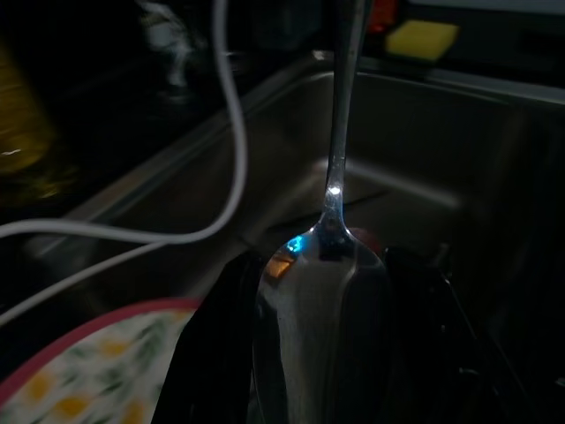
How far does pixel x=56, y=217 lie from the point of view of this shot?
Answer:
31.2 cm, roughly.
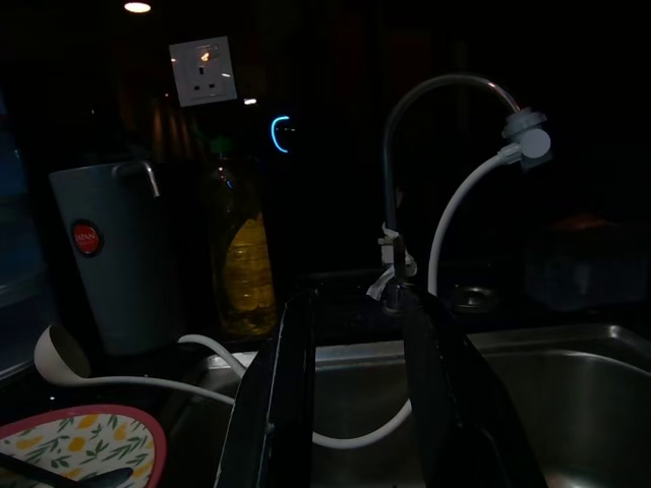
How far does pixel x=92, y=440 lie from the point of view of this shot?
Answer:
32.1 cm, roughly.
